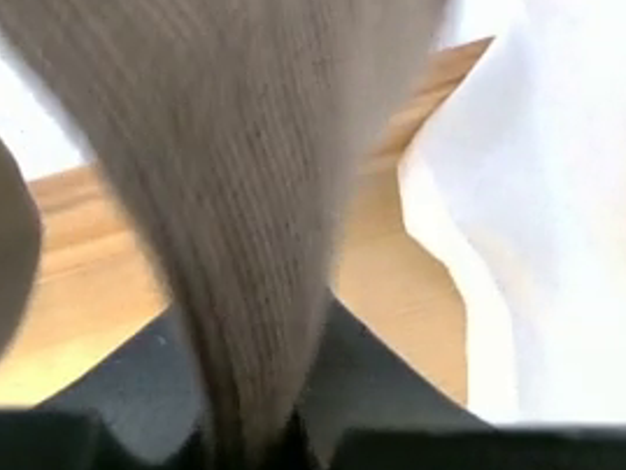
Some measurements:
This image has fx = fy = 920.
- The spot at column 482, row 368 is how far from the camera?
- Approx. 31.2 centimeters.
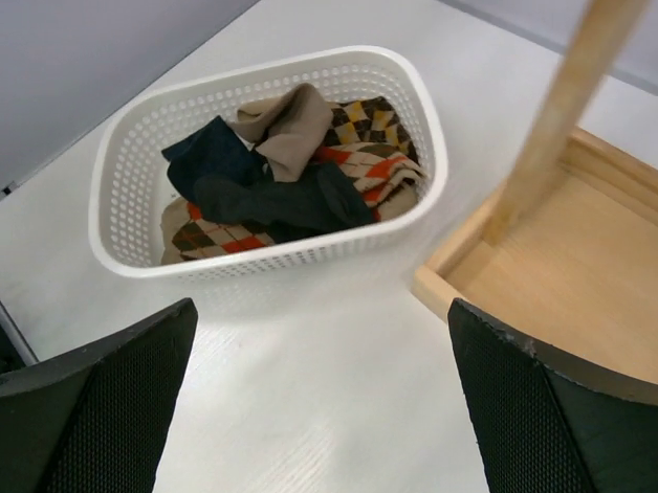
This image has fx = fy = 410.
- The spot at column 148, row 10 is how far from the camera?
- Approx. 61.7 centimeters.
